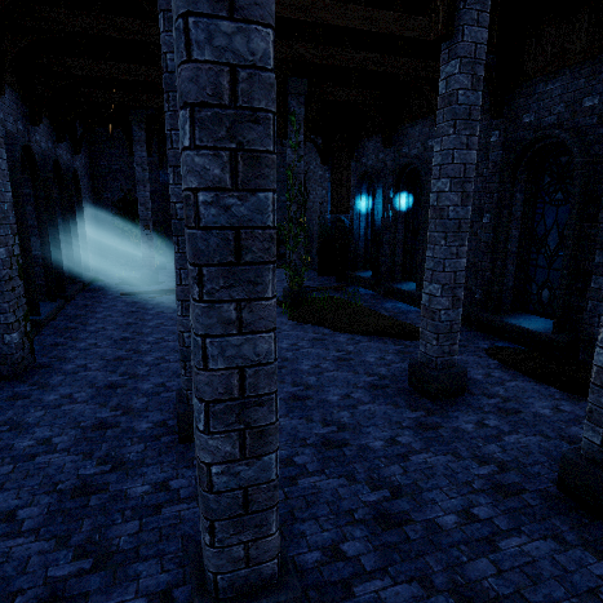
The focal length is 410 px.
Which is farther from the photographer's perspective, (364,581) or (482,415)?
(482,415)

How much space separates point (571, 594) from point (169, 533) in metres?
3.56

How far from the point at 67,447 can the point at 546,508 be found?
583 centimetres

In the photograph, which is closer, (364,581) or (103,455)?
(364,581)

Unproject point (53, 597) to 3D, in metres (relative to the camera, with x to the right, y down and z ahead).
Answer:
(-2.01, 2.40, 3.33)

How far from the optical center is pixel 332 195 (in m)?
20.0

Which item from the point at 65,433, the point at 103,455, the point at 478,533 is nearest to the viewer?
the point at 478,533

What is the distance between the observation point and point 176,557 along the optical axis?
373cm

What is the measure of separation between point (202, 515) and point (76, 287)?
43.4 feet

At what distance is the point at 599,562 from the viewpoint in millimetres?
3664

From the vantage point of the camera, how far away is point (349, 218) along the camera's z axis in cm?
1843

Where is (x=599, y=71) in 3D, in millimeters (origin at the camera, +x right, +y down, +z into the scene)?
(5508, -4244, 7653)

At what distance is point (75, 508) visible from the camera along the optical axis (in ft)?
14.3

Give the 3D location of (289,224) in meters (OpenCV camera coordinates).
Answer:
(-0.39, -2.54, 13.62)

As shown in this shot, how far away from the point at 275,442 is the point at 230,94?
2.05 metres

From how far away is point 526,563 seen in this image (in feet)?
12.0

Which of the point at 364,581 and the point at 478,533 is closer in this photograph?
the point at 364,581

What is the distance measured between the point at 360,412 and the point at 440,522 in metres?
2.42

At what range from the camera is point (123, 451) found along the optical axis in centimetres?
540

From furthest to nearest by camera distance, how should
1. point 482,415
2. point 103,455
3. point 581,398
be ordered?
point 581,398, point 482,415, point 103,455

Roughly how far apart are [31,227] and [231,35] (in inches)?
437

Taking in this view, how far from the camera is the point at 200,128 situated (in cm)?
214

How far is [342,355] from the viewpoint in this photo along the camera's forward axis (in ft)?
29.7
